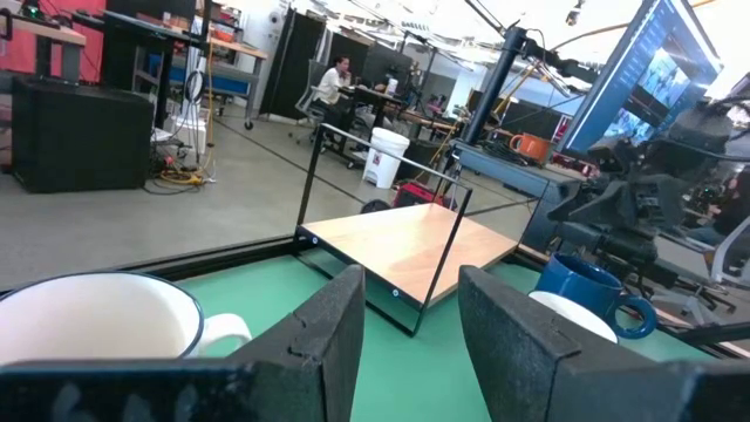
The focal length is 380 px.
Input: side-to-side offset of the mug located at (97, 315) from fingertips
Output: left: 14.2 centimetres
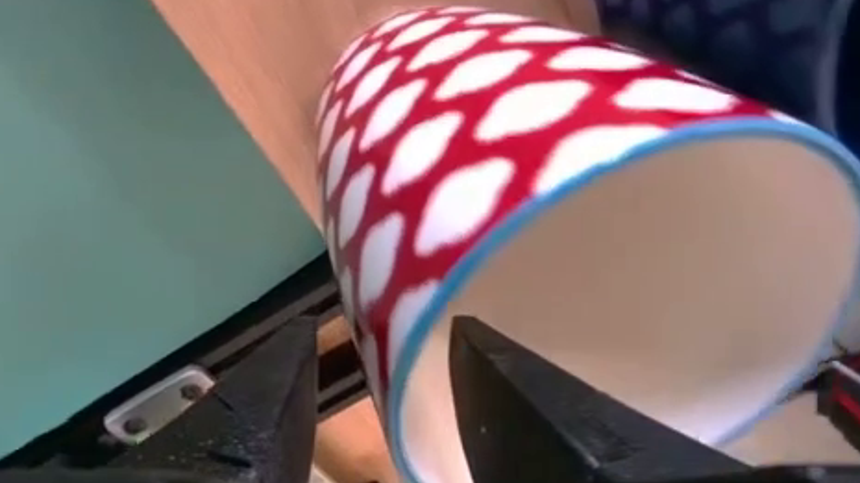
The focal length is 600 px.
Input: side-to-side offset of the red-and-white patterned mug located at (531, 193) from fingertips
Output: right: 1.5 centimetres
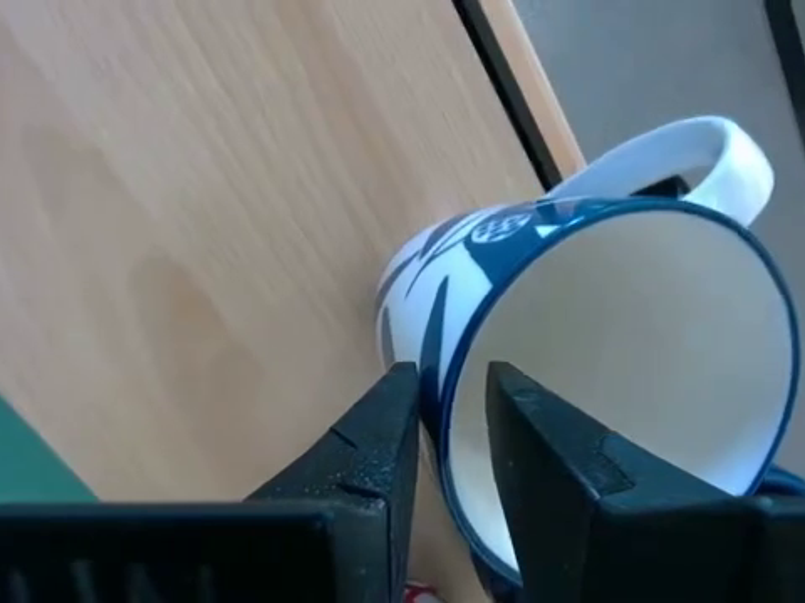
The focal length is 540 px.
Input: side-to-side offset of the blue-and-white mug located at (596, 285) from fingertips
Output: right: 3.0 centimetres
